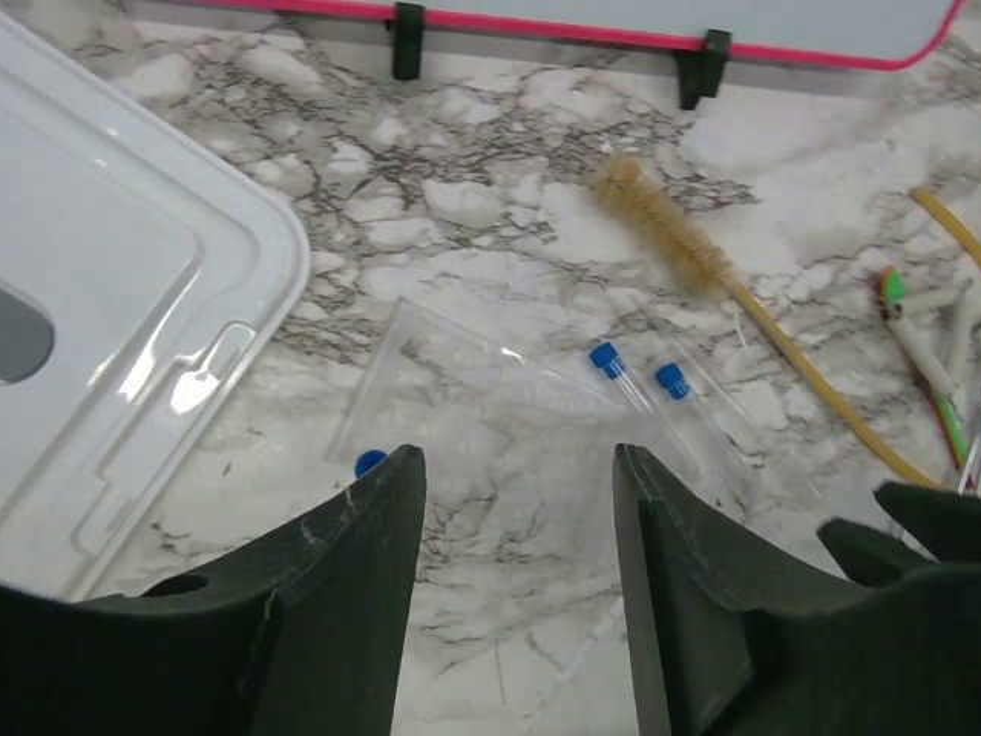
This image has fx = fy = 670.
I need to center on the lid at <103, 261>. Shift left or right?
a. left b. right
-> a
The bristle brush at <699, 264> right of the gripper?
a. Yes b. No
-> a
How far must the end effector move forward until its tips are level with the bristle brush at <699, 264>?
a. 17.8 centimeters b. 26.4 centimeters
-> a
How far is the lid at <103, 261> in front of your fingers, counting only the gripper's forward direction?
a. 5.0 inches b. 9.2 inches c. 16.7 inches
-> a
